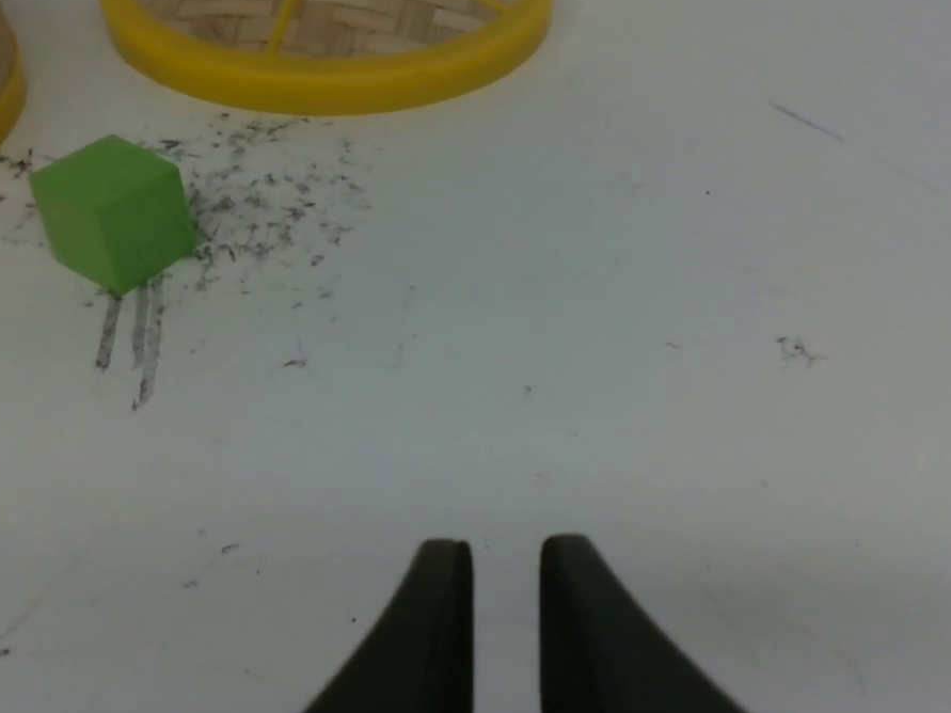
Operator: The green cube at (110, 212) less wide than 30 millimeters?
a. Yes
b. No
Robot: b. No
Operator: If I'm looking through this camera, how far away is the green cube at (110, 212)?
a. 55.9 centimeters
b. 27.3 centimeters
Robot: b. 27.3 centimeters
